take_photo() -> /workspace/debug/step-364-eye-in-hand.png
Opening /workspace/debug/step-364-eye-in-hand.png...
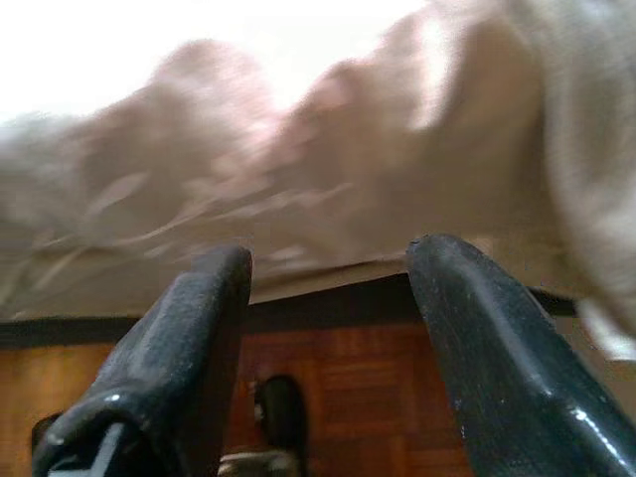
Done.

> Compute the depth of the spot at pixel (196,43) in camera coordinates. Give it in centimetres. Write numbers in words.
sixteen centimetres
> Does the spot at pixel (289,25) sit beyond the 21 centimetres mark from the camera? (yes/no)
no
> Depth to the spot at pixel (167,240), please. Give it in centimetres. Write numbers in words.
twenty-two centimetres
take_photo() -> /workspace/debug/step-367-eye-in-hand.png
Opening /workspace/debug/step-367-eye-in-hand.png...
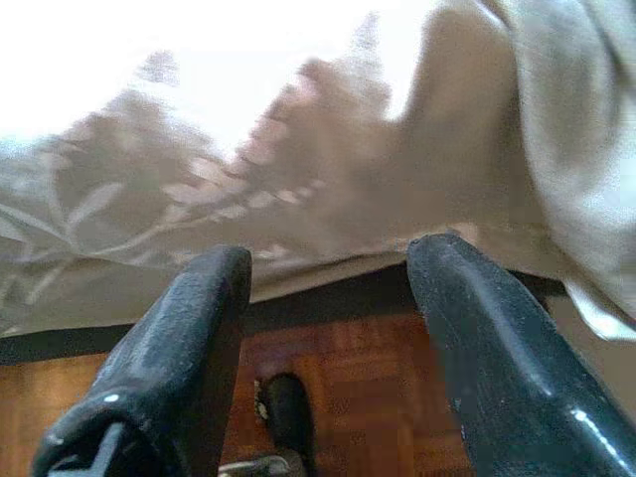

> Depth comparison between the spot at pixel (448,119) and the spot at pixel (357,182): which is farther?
the spot at pixel (357,182)
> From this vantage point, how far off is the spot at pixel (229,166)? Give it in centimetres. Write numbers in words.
seventeen centimetres
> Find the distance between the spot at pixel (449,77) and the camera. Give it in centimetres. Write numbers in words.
fifteen centimetres
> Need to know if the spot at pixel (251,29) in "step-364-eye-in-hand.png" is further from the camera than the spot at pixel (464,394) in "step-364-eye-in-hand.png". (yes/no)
yes
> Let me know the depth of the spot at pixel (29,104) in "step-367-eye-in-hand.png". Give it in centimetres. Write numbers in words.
sixteen centimetres
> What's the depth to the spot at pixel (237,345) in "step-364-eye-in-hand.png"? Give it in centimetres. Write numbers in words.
eight centimetres
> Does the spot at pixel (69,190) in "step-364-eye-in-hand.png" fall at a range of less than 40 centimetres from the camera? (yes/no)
yes
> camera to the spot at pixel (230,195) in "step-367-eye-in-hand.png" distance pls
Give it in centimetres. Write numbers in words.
nineteen centimetres
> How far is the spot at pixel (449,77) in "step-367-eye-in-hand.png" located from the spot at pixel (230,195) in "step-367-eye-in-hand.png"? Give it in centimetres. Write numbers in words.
eleven centimetres
